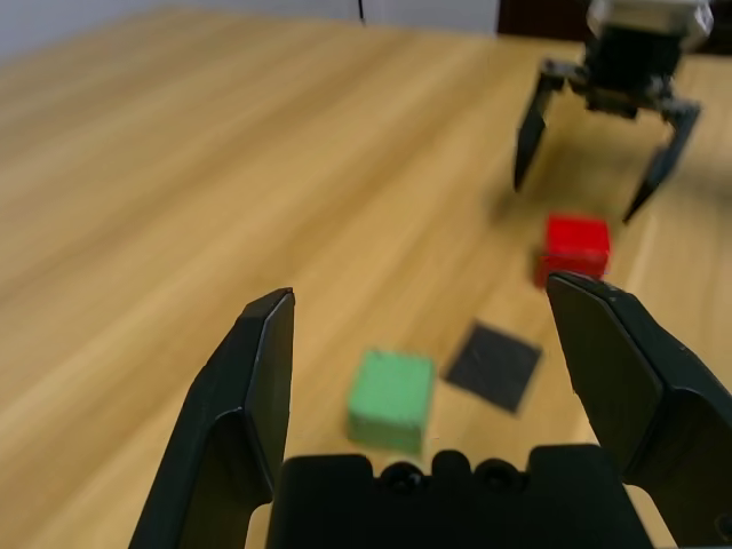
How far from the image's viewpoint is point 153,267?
37.5cm

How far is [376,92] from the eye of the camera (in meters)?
0.580

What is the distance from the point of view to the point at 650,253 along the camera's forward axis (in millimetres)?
351

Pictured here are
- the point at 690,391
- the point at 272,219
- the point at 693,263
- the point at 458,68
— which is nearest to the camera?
the point at 690,391

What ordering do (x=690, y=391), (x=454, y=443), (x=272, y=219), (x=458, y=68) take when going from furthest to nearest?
(x=458, y=68) → (x=272, y=219) → (x=454, y=443) → (x=690, y=391)

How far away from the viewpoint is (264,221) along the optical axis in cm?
41.7

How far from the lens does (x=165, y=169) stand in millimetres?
477

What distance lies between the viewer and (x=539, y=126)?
0.331 meters

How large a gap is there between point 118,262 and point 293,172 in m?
0.186

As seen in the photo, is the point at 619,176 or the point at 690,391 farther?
the point at 619,176

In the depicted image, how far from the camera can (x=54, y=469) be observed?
0.850 ft

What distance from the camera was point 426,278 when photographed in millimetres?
356

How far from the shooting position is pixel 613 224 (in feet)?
1.245

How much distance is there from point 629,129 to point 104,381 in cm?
54.4

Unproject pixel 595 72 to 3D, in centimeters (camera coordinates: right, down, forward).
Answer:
(16.4, -14.7, 32.1)

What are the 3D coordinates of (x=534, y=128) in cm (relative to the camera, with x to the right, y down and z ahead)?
(12.4, -11.0, 33.2)

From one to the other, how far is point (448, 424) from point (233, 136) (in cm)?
40.6

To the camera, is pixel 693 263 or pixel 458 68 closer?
pixel 693 263

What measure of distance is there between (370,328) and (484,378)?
0.086 meters

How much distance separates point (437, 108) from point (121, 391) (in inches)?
17.66

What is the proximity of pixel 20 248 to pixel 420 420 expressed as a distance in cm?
38.6

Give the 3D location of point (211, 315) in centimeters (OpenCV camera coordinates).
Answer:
(-11.7, 2.8, 34.1)

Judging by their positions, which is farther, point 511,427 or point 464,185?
point 464,185
